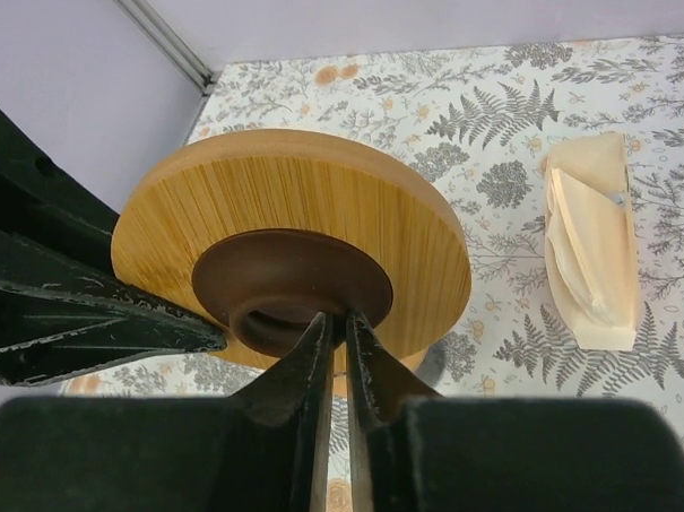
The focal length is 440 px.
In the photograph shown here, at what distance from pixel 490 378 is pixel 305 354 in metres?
0.371

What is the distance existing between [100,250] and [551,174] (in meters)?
0.339

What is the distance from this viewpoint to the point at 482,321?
0.457 m

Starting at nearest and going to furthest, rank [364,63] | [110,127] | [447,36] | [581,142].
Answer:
[581,142]
[447,36]
[364,63]
[110,127]

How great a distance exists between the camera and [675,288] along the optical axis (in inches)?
15.70

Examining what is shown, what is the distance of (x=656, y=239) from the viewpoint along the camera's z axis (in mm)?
422

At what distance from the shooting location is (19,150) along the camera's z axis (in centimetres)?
14.4

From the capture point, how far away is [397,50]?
664mm

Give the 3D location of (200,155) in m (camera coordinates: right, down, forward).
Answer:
(-0.036, -0.026, 0.113)

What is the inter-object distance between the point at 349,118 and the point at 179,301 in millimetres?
541

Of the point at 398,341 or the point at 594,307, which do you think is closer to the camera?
the point at 398,341

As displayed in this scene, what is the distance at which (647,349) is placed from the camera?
38.9 cm

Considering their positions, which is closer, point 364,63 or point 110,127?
point 364,63

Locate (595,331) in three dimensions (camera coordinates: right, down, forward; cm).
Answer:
(23.7, 7.1, 40.9)

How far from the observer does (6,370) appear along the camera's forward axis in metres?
0.158

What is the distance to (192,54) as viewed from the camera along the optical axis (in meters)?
0.834

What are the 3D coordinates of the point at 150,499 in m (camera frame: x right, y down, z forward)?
(-0.017, 0.021, 0.037)

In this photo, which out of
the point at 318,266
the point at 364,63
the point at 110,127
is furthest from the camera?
the point at 110,127

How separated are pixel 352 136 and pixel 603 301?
0.392m

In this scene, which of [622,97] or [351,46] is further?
[351,46]

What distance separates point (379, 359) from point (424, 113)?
1.807ft

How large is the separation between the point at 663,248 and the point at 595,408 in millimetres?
478

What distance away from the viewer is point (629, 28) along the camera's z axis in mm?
513
